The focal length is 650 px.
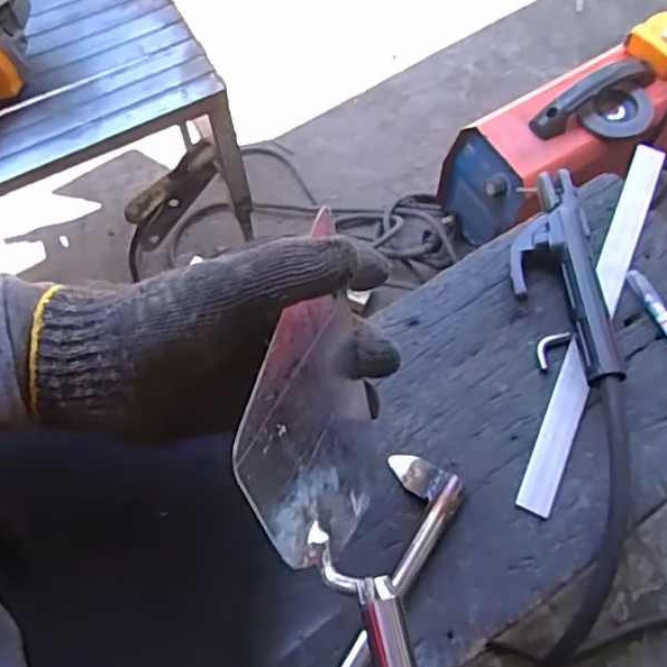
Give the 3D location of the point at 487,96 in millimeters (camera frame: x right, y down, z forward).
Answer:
(268, -412, 1121)

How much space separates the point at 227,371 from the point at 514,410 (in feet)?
0.93

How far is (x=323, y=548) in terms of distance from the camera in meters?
0.30

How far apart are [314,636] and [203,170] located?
51.9 cm

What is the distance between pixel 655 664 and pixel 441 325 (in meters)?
0.49

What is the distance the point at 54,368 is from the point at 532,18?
1.17 meters

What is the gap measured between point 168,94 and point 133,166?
50.1 cm

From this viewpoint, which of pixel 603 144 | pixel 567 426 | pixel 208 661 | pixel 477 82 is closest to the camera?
pixel 208 661

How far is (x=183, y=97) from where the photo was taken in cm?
61.6

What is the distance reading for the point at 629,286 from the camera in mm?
550

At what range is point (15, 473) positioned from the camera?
0.39 metres

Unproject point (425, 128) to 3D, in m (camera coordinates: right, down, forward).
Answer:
(0.152, -0.341, 1.076)

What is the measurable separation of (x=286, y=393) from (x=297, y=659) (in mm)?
246

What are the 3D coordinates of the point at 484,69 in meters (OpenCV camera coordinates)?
(0.266, -0.466, 1.138)

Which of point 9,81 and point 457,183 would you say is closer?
point 9,81

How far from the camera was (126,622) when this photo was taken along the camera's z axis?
1.222 feet

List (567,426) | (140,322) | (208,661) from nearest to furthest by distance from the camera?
(140,322), (208,661), (567,426)

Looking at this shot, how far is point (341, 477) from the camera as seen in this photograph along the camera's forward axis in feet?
1.10

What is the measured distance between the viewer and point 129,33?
65.3cm

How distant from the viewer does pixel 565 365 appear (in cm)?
52.5

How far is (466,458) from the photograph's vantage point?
50.2 cm

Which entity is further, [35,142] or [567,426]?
[35,142]

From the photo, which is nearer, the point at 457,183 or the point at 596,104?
the point at 596,104
